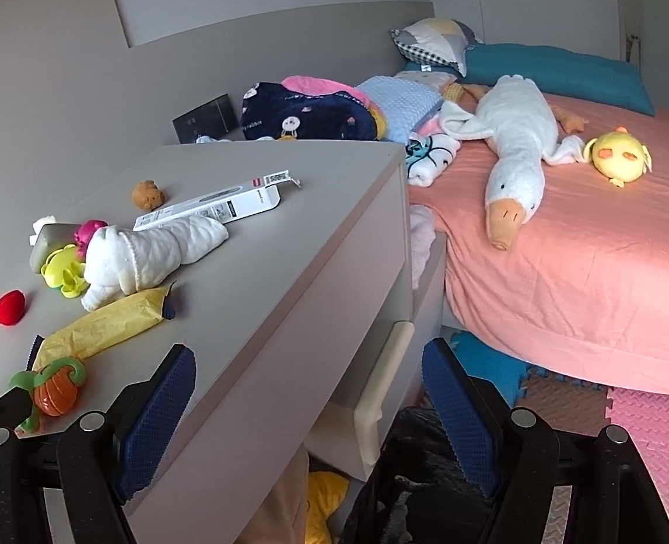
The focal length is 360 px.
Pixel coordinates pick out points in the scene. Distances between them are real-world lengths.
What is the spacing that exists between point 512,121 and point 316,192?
0.786m

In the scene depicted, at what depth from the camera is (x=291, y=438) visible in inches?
11.92

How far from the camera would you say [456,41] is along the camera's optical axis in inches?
59.07

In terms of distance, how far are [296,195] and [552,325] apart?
735mm

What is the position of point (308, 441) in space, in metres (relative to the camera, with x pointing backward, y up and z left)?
(-0.702, -0.361, 0.049)

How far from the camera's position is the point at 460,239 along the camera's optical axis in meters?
0.760

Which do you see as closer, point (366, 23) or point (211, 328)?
point (211, 328)

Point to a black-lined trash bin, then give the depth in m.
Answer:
(419,509), 0.662 m

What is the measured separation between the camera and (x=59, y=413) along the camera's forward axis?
0.171 metres

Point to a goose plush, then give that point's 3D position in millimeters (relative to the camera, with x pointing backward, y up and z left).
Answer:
(512, 154), at (-735, 268, -424)

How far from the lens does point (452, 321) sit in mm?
940

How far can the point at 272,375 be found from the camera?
25.0cm

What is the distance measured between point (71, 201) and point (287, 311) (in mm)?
495

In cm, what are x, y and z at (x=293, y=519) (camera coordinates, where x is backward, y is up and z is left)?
(-43.8, -36.9, 5.4)

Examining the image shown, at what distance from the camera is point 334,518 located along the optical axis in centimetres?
71.5

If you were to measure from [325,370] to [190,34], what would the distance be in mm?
716

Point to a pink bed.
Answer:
(629, 234)

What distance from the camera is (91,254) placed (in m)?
0.229

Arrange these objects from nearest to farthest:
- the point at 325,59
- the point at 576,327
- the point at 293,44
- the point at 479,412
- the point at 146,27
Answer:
1. the point at 479,412
2. the point at 146,27
3. the point at 576,327
4. the point at 293,44
5. the point at 325,59

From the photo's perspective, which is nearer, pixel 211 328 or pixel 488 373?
pixel 211 328
